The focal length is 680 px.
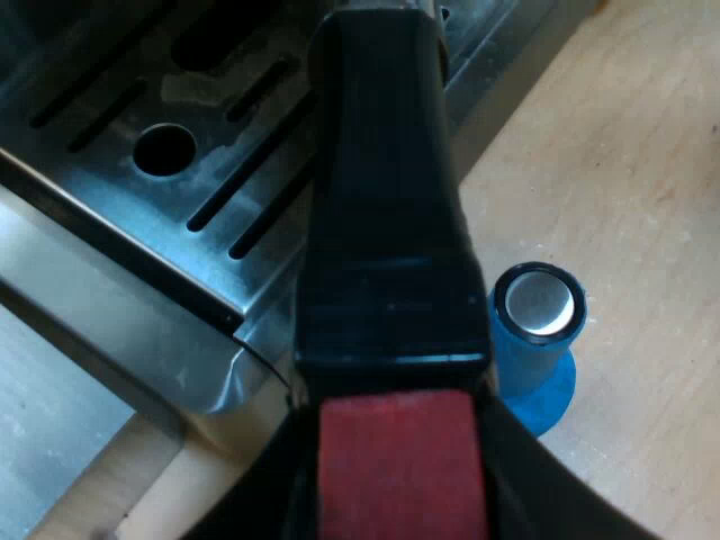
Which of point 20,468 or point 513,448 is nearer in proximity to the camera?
point 513,448

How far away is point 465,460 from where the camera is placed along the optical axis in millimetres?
82

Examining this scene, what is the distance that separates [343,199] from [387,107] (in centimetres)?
2.0

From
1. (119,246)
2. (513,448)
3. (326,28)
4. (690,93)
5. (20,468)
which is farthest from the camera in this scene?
(690,93)

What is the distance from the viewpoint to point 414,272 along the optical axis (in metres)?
0.091

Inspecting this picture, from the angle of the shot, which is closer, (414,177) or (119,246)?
(414,177)

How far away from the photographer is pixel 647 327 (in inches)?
9.86

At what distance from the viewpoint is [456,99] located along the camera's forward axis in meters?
0.225

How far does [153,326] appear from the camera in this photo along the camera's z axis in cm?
19.2

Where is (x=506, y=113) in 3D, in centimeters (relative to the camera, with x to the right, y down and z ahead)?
(5.1, -6.4, 25.2)

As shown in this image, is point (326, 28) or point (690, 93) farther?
point (690, 93)

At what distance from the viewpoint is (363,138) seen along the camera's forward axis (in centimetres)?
10.5

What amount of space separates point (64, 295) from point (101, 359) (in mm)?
22

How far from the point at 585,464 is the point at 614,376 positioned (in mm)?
34

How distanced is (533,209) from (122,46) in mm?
162

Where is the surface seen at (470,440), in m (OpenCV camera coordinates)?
(0.012, 0.019, 0.083)

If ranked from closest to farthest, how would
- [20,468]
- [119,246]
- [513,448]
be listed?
[513,448] < [20,468] < [119,246]

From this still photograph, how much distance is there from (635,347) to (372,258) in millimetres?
185

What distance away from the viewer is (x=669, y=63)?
0.302 metres

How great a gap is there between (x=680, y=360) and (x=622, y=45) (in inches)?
5.78

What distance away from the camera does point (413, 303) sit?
0.290 ft

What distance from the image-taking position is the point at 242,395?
18.8 centimetres

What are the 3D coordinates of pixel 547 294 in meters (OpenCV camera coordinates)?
(0.047, 0.002, 0.180)
